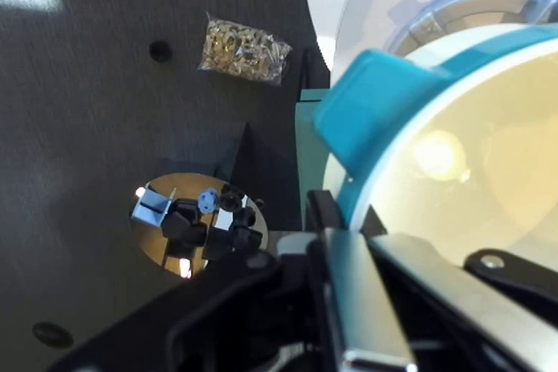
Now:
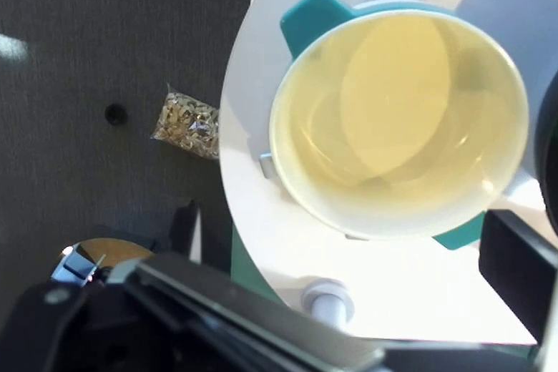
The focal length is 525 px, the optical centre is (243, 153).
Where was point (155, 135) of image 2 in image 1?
[202, 66]
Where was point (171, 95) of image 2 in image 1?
[212, 23]
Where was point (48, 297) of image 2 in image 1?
on the gripper
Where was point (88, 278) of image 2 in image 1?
[165, 212]
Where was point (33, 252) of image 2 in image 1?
[105, 192]
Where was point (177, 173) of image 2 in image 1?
[228, 99]
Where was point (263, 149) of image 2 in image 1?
hidden
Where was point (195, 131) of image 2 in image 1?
[242, 56]
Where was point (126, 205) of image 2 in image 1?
[184, 137]
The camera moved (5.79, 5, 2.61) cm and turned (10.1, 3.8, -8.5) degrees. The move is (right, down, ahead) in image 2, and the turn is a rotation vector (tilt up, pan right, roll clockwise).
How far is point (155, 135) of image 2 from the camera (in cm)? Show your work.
Match in image 1: (202, 66)
Lens distortion: small
With the camera's turn undone = (202, 66) rotated by (-10.1, -3.8, 8.5) degrees = (174, 151)
Parallax in x = 174 - 155 = 19 px
Pixels from centre = 174 - 243 = -69 px
Depth = (focal length × move right - pixels from centre × move ahead) / parallax = (525 × 5.79 - (-69) × 2.61) / 19 = (3039.75 - (-180.09)) / 19 = 3219.84 / 19 = 169.5 cm
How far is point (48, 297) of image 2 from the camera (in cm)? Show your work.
Match in image 1: it moves with the camera, so can't triangulate
Depth by eye ≈ 9.8 cm
